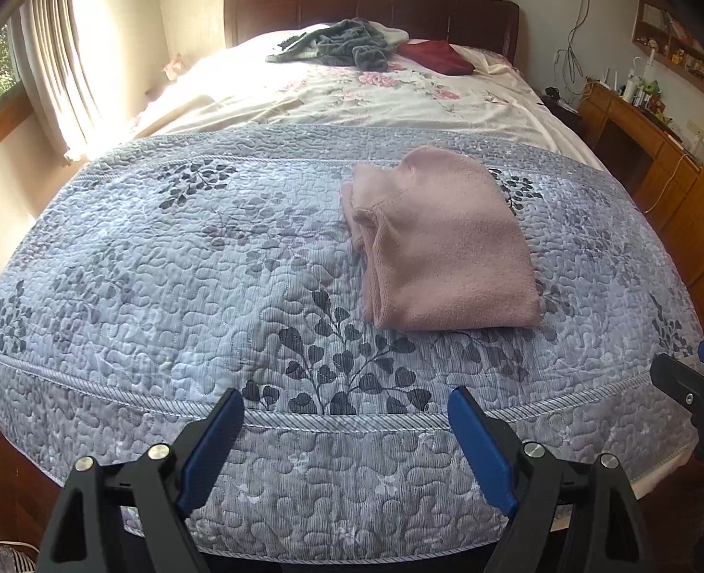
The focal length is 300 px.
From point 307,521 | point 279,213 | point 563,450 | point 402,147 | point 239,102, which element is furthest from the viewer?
point 239,102

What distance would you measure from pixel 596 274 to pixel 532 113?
2.810 feet

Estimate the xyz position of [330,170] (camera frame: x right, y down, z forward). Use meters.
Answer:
(-0.038, -0.218, 0.523)

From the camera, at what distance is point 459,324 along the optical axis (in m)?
0.299

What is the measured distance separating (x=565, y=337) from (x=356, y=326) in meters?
0.275

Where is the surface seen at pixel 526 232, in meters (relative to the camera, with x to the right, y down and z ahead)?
(0.285, -0.093, 0.416)

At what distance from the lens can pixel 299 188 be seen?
0.478 m

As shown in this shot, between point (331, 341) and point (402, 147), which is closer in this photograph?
point (331, 341)

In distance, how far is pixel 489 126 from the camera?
0.689 m

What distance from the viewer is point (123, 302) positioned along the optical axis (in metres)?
0.305

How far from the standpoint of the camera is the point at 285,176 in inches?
19.85

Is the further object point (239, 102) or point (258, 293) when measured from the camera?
point (239, 102)

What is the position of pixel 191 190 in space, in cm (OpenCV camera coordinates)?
(-29.2, -18.2, 46.8)

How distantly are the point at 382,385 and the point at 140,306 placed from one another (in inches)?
12.30

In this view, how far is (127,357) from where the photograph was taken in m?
0.267

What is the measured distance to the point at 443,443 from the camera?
0.826ft

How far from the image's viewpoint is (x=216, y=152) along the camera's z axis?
542 millimetres

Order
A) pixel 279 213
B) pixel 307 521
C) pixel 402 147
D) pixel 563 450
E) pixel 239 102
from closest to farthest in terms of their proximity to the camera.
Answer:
pixel 307 521
pixel 563 450
pixel 279 213
pixel 402 147
pixel 239 102

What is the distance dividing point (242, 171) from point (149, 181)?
0.733ft

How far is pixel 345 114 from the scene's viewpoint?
27.37 inches

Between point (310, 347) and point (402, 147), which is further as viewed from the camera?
point (402, 147)

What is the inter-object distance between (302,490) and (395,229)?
294mm

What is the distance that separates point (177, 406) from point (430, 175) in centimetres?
45.3
